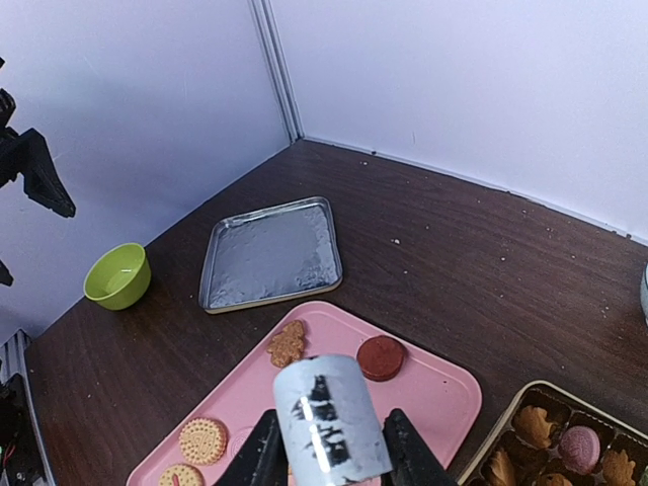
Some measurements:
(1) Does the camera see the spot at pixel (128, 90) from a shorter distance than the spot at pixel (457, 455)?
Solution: no
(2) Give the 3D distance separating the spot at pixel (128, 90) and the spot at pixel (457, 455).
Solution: roughly 0.667 m
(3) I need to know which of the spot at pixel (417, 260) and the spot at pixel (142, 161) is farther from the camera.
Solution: the spot at pixel (142, 161)
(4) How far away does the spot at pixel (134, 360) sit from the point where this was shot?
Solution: roughly 0.366 m
